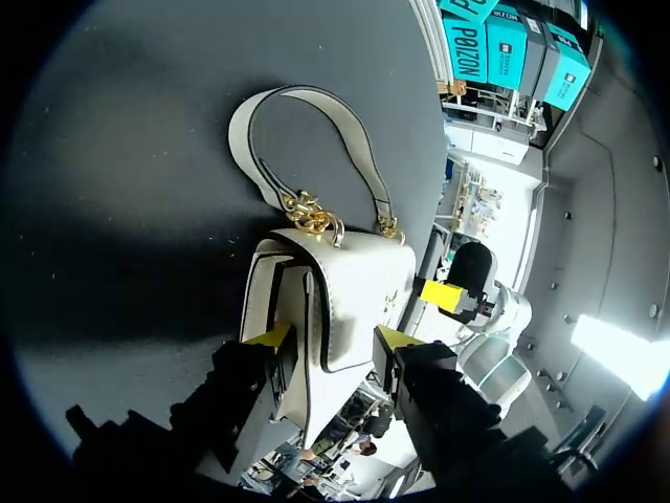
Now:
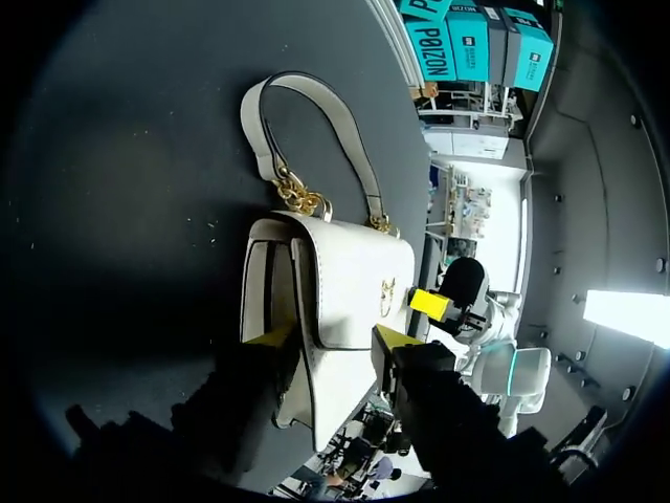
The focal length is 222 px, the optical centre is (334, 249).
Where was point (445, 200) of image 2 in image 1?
[456, 195]
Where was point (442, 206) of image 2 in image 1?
[452, 201]
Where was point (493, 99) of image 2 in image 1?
[520, 105]
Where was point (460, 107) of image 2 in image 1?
[485, 106]
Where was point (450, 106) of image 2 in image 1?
[475, 104]
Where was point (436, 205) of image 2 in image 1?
[446, 198]
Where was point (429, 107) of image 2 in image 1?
[454, 101]
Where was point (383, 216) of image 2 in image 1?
[391, 218]
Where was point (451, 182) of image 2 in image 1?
[465, 178]
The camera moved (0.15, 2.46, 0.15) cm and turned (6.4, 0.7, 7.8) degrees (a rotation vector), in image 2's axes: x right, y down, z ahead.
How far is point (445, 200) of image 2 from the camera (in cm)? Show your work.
In image 1: (456, 195)
Lens distortion: too large to triangulate
Depth ~ 421.3 cm
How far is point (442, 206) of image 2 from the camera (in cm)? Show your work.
In image 1: (452, 201)
Lens distortion: too large to triangulate
Depth ~ 425.6 cm
